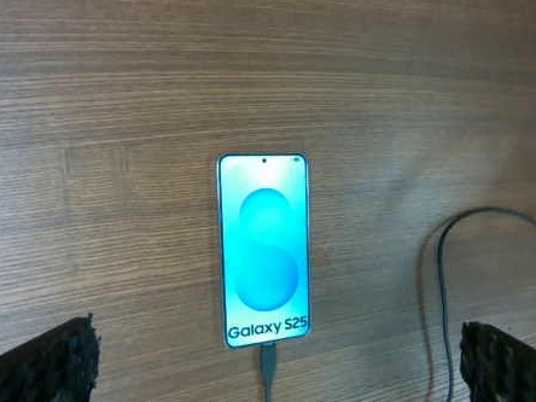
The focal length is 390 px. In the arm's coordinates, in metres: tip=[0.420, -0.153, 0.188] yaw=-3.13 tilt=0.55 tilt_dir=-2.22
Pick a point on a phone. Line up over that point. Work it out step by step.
Phone: pixel (263, 179)
Going straight down, the gripper lands at: (186, 242)
Offset right in the image ≈ 0.056 m
Offset up in the image ≈ 0.046 m
Image right, in the arm's axes = (cos(yaw), sin(yaw)) = (cos(-3.13), sin(-3.13)) = (-1.000, -0.012)
Image up, in the arm's axes = (-sin(yaw), cos(yaw)) = (0.012, -1.000)
Move = offset right · image right + offset up · image up = 0.056 · (-1.000, -0.012) + 0.046 · (0.012, -1.000) = (-0.055, -0.047) m
Goal = tip + move = (0.420, -0.153) + (-0.055, -0.047) = (0.365, -0.200) m
Length of the move = √((-0.055)² + (-0.047)²) = 0.072 m
Lined up already (within 0.02 m)? 0.072 ≥ 0.02, so no
